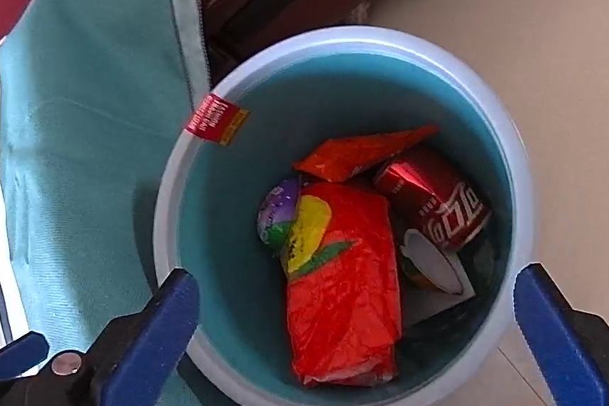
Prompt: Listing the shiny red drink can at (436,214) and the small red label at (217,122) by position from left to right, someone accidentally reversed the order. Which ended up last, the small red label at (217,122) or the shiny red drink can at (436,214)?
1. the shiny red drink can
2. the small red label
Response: 2

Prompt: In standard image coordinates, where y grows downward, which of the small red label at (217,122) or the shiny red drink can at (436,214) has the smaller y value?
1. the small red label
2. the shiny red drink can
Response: 1

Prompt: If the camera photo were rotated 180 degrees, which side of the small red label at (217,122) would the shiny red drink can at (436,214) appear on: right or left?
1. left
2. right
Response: 1

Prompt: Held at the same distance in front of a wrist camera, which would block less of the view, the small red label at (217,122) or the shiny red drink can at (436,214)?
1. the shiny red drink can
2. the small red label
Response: 2

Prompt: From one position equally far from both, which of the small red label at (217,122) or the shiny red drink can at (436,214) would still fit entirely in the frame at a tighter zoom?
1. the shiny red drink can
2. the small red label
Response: 2

